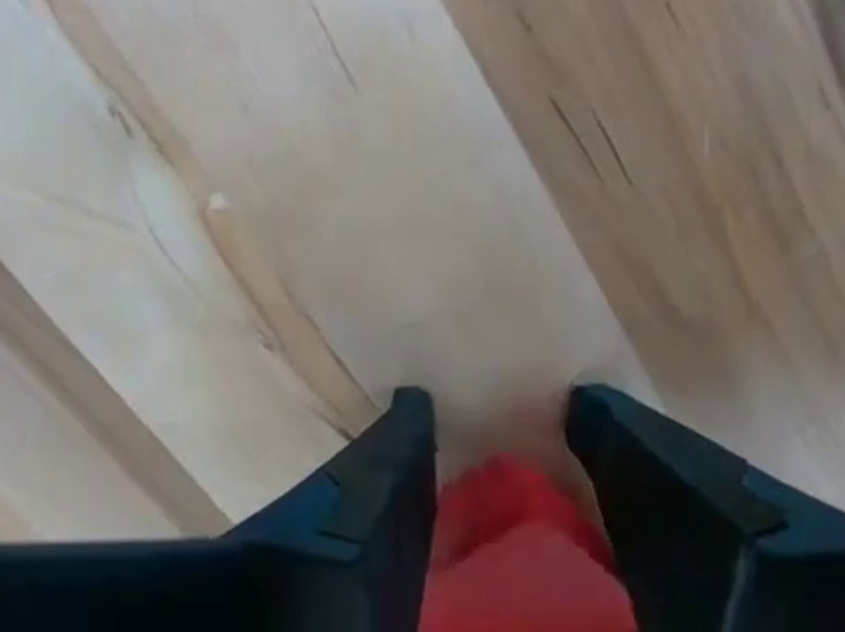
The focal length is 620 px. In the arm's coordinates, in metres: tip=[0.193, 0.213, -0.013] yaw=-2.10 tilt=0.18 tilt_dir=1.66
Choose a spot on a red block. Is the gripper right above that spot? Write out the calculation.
Red block: at (509, 536)
Spot straight below the gripper: (524, 413)
Error right in the image ~ 0.000 m
Error up in the image ~ -0.004 m
Image right, in the arm's axes = (cos(yaw), sin(yaw)) = (cos(-2.10), sin(-2.10)) = (-0.505, -0.863)
Image up, in the arm's axes = (-sin(yaw), cos(yaw)) = (0.863, -0.505)
Move = error right * image right + error up * image up = 0.000 * (-0.505, -0.863) + (-0.004) * (0.863, -0.505) = (-0.003, 0.002) m
Goal = tip + move = (0.193, 0.213) + (-0.003, 0.002) = (0.190, 0.215) m
Distance to move = sqrt((-0.003)**2 + 0.002**2) = 0.004 m
Lined up (within 0.02 m)? 0.004 < 0.02, so yes
